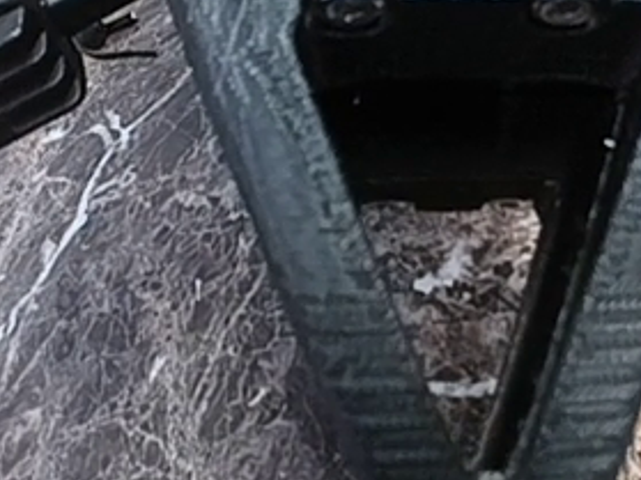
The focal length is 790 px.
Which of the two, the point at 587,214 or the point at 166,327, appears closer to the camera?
the point at 587,214

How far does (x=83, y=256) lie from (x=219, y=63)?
0.768 feet

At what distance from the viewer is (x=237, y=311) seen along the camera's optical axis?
242mm

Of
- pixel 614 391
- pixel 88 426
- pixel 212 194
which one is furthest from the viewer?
pixel 212 194

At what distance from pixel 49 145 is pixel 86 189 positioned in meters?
0.051

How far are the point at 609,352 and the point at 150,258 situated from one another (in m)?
0.220

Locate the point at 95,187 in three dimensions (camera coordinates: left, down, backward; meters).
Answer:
(0.092, -0.021, -0.314)

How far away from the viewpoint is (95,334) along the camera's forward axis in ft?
0.862

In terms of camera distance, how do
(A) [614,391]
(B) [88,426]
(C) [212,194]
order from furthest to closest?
1. (C) [212,194]
2. (B) [88,426]
3. (A) [614,391]

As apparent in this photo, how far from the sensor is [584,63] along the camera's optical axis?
79mm

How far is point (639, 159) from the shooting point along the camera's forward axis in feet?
0.233

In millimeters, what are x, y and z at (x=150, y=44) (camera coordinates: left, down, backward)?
(83, -93, -367)

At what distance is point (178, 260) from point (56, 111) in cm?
15.2

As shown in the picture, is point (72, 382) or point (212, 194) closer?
point (72, 382)

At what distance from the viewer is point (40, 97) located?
113 millimetres

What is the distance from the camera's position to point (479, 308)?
208 mm

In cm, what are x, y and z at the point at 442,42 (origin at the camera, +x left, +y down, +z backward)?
(-1.2, -2.0, -7.7)

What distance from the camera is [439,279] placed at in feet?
0.717

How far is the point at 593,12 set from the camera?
0.072 metres

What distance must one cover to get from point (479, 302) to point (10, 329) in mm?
179

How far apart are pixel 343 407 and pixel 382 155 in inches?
1.95

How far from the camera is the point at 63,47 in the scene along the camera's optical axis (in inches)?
4.32
